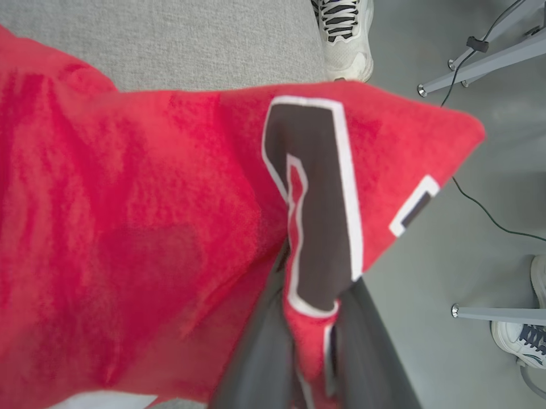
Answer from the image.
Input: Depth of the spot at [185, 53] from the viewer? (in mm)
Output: 194 mm
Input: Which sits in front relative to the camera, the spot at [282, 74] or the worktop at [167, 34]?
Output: The worktop at [167, 34]
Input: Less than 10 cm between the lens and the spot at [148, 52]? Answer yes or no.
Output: No
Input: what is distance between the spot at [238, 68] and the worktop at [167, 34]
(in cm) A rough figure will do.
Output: 5 cm
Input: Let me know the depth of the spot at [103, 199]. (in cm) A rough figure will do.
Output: 14 cm
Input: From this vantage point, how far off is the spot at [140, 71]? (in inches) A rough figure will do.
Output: 7 in
